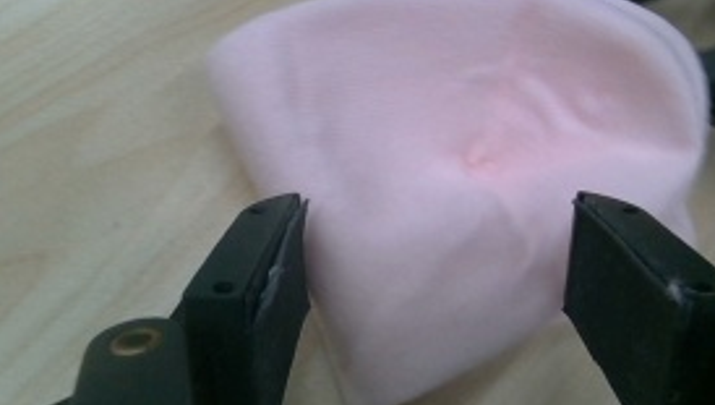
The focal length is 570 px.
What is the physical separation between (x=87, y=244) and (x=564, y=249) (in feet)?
0.33

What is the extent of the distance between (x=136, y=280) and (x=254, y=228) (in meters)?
0.05

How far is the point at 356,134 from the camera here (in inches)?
4.08

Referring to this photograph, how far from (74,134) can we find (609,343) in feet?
0.40

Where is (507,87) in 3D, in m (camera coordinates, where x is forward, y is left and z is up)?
(0.111, -0.030, 0.023)

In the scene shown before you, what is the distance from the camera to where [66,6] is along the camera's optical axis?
0.491 ft

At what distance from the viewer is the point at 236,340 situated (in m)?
0.07

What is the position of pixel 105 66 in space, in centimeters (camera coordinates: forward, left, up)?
(14.4, 6.3, 3.4)

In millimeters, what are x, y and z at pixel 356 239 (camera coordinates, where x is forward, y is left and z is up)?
(93, 0, -6)

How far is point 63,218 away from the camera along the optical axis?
0.13 metres

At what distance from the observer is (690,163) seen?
10.1 cm

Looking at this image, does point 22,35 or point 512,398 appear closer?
point 512,398

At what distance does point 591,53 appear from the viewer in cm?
10.3

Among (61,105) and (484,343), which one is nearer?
(484,343)

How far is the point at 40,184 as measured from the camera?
131 mm

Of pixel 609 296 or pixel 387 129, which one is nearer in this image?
pixel 609 296

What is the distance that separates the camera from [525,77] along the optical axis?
4.32 inches

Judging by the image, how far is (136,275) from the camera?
125 mm

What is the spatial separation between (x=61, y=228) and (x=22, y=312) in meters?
0.02

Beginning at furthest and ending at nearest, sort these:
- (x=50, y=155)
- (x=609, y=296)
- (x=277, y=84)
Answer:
1. (x=50, y=155)
2. (x=277, y=84)
3. (x=609, y=296)

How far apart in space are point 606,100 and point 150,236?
10.0cm

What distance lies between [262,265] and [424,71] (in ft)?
0.17

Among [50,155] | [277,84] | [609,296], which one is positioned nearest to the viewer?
[609,296]
